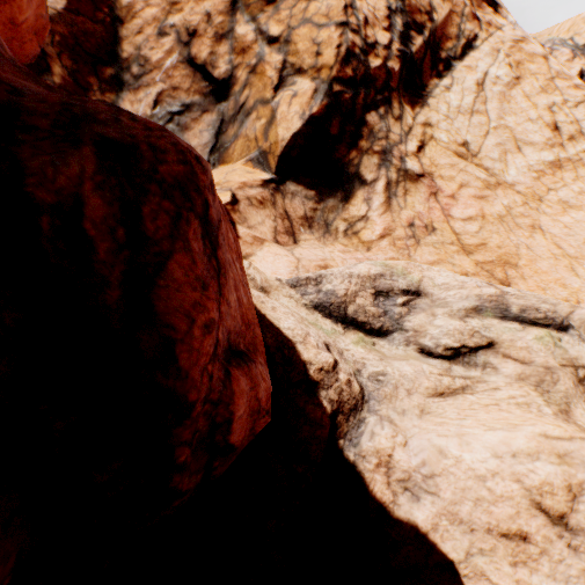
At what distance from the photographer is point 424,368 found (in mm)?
5959

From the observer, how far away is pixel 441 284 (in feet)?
23.3

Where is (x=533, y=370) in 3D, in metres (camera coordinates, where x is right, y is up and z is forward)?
(3.64, -1.19, 5.42)

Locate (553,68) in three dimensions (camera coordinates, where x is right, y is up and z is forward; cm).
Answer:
(1195, 1011, 1761)

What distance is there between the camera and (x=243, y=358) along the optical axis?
3.43 metres

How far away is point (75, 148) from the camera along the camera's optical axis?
2.34m

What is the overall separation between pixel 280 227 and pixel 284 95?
17.1 feet

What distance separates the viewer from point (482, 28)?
700 inches

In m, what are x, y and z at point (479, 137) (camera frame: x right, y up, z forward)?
(7.65, 6.26, 15.59)

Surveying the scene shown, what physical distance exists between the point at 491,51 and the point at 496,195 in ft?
25.9

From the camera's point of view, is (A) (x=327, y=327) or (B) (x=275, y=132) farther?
(B) (x=275, y=132)

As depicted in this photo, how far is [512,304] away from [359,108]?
10456 millimetres

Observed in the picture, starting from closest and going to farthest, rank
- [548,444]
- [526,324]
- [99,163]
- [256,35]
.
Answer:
1. [99,163]
2. [548,444]
3. [526,324]
4. [256,35]

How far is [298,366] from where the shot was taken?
17.7ft

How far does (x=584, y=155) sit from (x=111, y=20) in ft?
65.7

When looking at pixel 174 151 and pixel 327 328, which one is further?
pixel 327 328

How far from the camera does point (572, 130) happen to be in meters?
16.3

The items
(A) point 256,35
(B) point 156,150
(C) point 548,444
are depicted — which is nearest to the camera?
(B) point 156,150

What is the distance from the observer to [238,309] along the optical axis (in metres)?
3.77

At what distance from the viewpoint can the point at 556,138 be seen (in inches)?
632

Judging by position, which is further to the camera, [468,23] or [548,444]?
[468,23]

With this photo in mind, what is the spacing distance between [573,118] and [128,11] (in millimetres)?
19302

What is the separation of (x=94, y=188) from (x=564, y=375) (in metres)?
6.10
